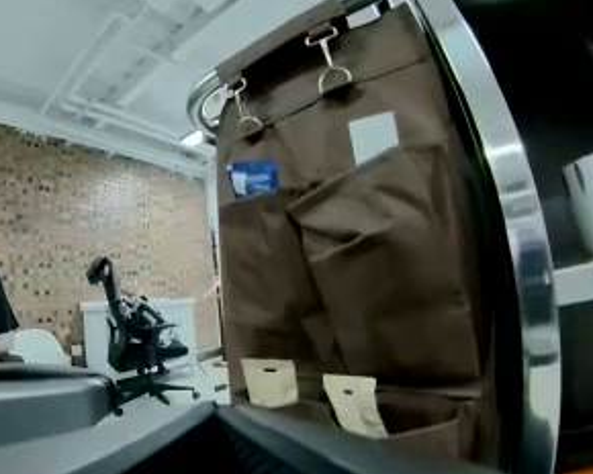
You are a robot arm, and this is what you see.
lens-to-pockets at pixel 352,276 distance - 228 millimeters
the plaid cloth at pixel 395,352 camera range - no plaid cloth in this image
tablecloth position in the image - no tablecloth visible
